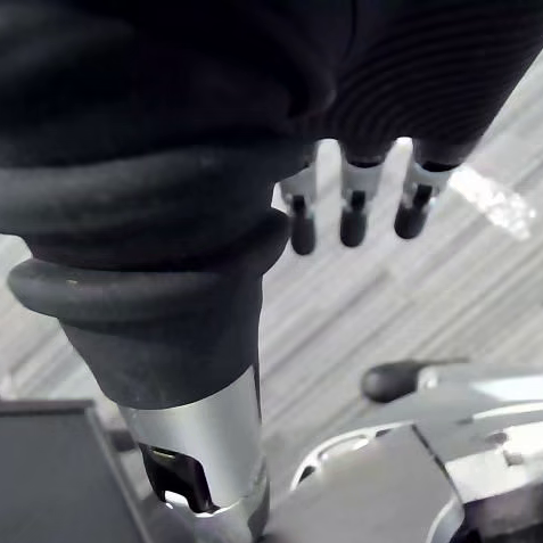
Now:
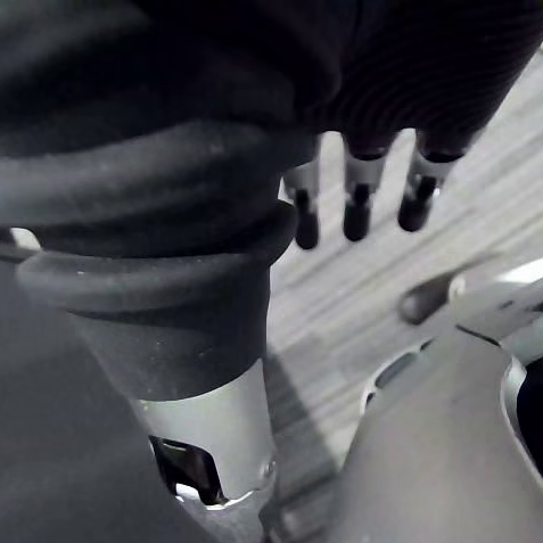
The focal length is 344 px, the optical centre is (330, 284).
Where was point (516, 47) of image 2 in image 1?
on the gripper
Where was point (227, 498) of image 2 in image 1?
on the gripper
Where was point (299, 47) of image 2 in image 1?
on the gripper
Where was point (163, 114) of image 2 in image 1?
on the gripper
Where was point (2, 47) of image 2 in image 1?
on the gripper
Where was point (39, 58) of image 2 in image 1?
on the gripper
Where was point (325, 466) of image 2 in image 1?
out of view
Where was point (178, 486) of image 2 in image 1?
on the gripper
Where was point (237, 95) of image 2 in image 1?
on the gripper
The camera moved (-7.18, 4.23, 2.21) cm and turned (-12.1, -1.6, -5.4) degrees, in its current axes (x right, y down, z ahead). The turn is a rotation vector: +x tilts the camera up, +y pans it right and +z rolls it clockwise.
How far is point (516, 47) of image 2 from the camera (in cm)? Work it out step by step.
Match in image 1: it moves with the camera, so can't triangulate
Depth by eye: about 6.7 cm
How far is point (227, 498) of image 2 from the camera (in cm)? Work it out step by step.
Match in image 1: it moves with the camera, so can't triangulate
Depth by eye: about 7.5 cm
